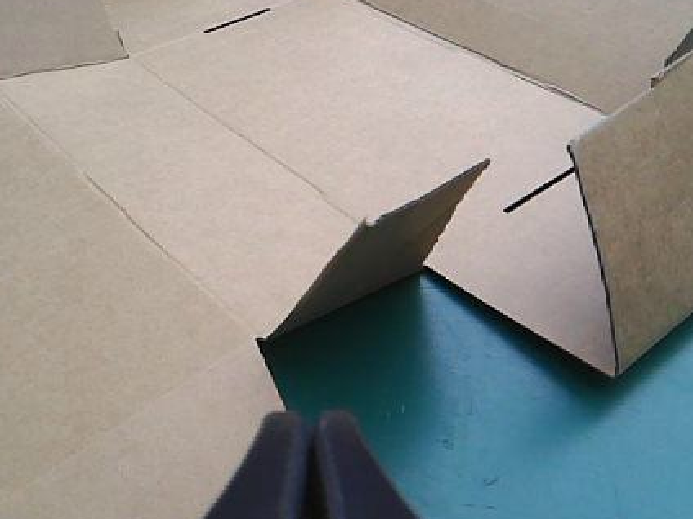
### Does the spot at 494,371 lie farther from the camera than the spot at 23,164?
no

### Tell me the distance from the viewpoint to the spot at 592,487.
30.1 cm

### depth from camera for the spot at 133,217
41.1 cm

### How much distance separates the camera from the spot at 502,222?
41.7 cm

